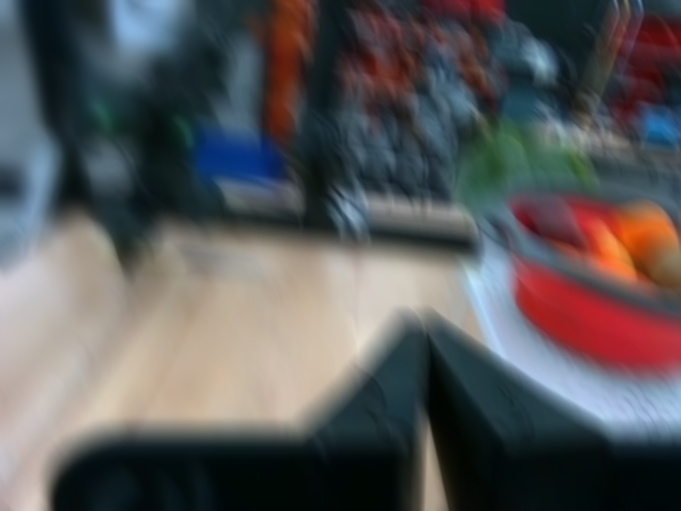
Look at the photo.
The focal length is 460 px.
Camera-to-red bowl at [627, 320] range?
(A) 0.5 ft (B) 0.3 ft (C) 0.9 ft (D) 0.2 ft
C
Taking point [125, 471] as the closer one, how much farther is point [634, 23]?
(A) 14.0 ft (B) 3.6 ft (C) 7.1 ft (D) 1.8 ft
A
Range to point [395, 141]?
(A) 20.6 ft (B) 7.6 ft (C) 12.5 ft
B
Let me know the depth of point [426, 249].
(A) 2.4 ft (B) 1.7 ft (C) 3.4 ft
A
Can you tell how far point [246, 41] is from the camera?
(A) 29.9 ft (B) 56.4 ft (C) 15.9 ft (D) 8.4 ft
D
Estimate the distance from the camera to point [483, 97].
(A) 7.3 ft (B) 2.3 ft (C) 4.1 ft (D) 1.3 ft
A
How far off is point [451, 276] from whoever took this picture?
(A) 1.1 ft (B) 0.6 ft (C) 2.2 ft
C
